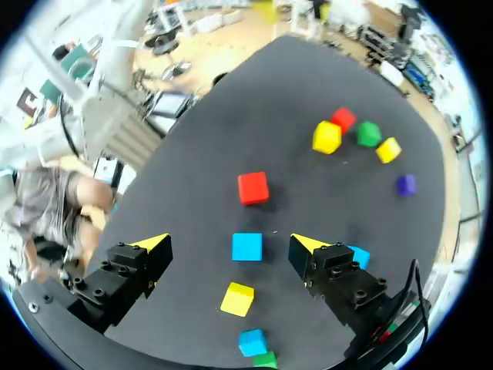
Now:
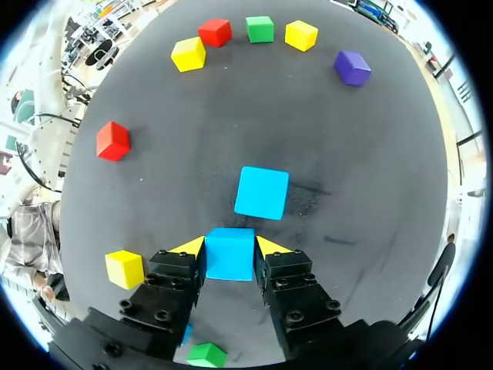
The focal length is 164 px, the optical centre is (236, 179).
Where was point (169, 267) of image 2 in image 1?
on the gripper
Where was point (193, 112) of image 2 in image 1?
[322, 193]
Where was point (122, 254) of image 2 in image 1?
[239, 286]
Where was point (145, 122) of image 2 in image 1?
[282, 182]
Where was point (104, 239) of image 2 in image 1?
[202, 266]
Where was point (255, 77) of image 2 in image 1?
[358, 180]
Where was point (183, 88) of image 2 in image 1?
[315, 166]
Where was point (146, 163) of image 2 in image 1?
[280, 219]
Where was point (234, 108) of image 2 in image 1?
[345, 201]
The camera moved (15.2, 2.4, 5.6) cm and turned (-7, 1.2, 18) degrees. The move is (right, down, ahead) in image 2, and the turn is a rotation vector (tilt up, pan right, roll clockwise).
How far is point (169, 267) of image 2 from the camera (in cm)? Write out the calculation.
In image 1: it moves with the camera, so can't triangulate
Depth by eye ≈ 6.0 cm
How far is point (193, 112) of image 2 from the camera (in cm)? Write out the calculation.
In image 1: (322, 193)
Lens distortion: too large to triangulate
Depth by eye ≈ 14.6 cm
